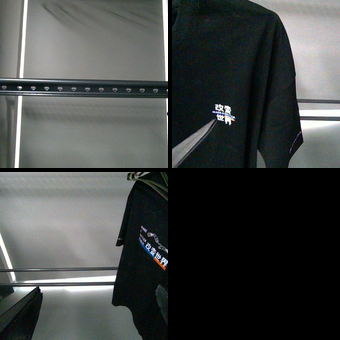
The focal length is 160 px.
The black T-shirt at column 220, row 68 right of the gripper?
No

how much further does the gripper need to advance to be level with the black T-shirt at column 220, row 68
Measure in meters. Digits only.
0.176

